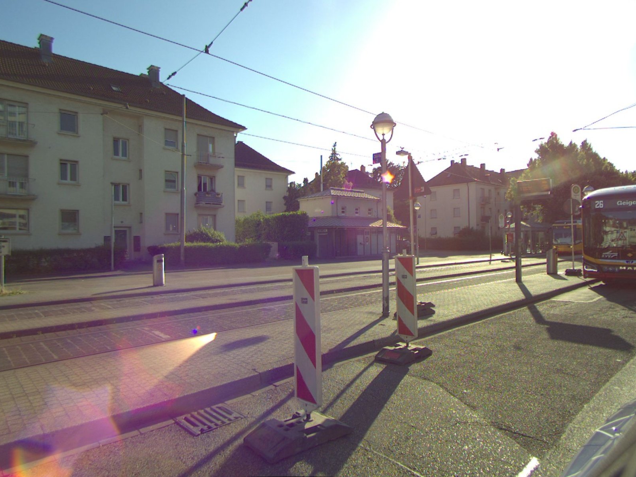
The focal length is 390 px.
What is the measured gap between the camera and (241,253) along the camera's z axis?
26.1 metres

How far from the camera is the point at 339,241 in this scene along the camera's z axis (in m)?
36.2

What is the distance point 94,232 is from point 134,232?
273 cm

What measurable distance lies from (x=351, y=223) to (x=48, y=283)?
2375 cm

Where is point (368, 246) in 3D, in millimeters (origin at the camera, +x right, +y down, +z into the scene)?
(4516, 726, 36147)

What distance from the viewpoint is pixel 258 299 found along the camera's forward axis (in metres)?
9.90

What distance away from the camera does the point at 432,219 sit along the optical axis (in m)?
67.2

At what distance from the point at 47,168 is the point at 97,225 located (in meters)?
4.13

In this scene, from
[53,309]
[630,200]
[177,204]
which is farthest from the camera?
[177,204]

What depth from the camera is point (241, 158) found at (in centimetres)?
4883

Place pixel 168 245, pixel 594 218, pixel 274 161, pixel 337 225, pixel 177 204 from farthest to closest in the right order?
pixel 274 161 → pixel 337 225 → pixel 177 204 → pixel 168 245 → pixel 594 218

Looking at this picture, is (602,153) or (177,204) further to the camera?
(602,153)

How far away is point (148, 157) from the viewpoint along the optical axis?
85.6ft

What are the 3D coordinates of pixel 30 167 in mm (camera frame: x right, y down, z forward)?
(-16284, -3836, 21241)

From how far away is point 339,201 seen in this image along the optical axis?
119ft

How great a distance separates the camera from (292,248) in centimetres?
2961

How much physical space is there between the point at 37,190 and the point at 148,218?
6.54 m

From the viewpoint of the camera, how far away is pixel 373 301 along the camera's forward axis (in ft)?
33.0

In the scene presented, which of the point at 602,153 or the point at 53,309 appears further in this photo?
the point at 602,153

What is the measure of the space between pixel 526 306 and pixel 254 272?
503 inches

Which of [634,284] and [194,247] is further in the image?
[194,247]

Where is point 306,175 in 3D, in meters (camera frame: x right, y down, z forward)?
(-1.42, -7.24, 47.26)

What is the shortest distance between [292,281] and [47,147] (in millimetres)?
17462
